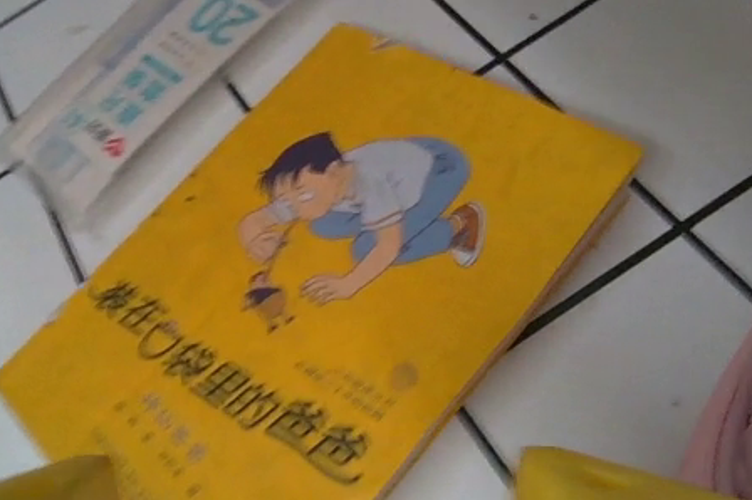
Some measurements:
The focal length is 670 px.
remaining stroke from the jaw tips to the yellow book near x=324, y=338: 122 millimeters
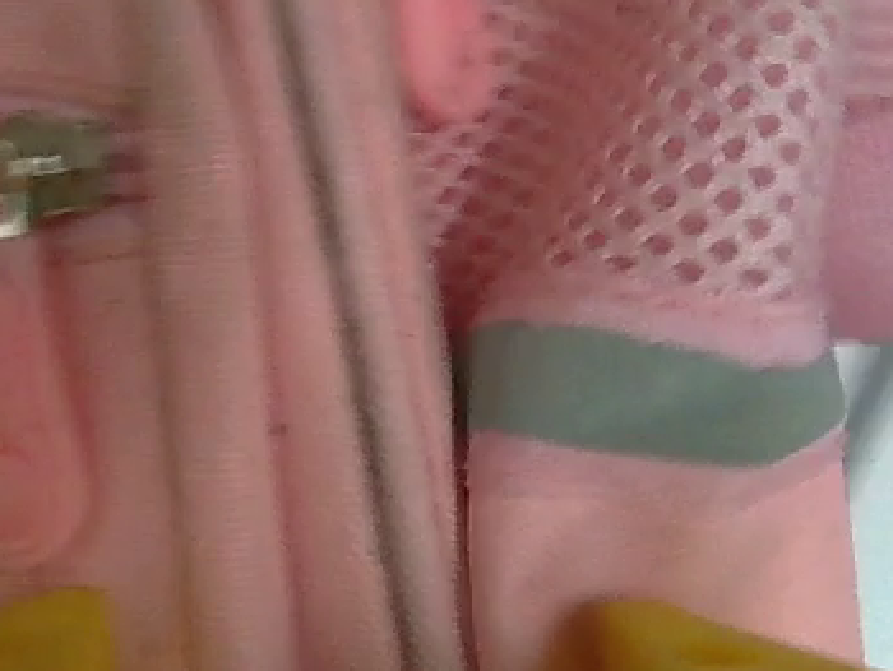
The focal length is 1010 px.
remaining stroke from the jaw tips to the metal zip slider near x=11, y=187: 20 millimeters
